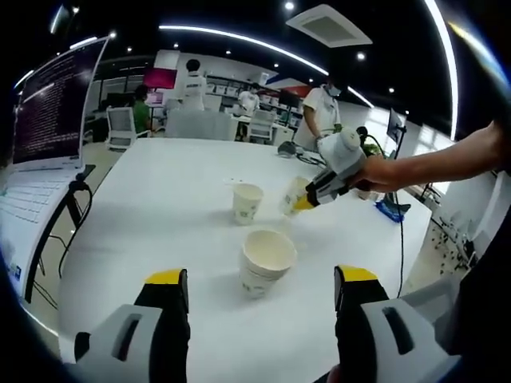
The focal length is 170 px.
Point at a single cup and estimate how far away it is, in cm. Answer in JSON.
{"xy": [247, 202], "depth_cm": 38.2}
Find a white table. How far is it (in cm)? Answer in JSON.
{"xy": [144, 215], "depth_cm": 34.9}
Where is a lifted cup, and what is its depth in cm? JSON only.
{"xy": [295, 195], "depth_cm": 37.3}
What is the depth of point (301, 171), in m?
0.918
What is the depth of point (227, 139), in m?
1.141
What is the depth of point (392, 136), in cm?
170.4
